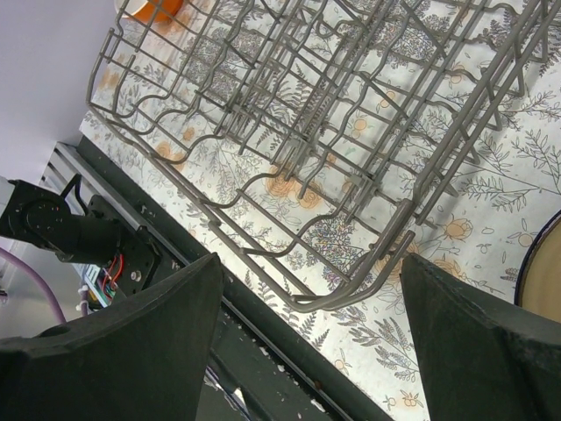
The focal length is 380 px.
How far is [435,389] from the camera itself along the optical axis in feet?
0.344

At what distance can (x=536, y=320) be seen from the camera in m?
0.077

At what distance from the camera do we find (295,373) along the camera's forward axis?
1.131 ft

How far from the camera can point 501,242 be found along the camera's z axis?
261 mm

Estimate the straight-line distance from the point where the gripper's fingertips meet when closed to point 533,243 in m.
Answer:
0.107

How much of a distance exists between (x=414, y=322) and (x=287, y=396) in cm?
25.5

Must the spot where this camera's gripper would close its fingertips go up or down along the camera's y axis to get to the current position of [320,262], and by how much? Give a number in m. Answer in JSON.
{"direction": "down", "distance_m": 0.028}

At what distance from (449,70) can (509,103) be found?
0.057 metres

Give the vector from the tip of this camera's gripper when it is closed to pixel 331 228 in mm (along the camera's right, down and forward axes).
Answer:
(36, -3, 201)

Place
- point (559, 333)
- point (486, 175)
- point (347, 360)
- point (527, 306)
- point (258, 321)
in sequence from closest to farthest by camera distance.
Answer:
point (559, 333), point (527, 306), point (486, 175), point (347, 360), point (258, 321)

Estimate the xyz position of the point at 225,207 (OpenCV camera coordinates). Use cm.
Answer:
(-5.9, -0.3, 42.1)

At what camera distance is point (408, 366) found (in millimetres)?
285

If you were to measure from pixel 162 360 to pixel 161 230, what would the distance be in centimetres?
44.2

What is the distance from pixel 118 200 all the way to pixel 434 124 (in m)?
0.458

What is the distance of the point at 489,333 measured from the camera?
0.071 metres

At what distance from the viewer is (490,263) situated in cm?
26.3

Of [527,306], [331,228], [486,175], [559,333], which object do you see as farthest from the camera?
[331,228]

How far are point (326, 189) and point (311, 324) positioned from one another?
126 millimetres

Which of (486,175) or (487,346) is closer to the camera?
(487,346)

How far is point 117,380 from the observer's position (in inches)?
2.89

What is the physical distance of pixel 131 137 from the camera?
0.591 meters

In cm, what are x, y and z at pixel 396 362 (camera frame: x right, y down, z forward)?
(9.2, 12.0, 29.1)

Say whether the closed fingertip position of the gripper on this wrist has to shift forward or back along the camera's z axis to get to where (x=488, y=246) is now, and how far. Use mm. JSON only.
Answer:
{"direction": "forward", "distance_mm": 118}

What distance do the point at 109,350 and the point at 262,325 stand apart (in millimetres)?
332

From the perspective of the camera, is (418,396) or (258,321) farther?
(258,321)

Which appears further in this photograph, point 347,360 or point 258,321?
point 258,321

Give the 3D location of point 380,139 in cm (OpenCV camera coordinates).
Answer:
(8.8, -6.2, 32.5)
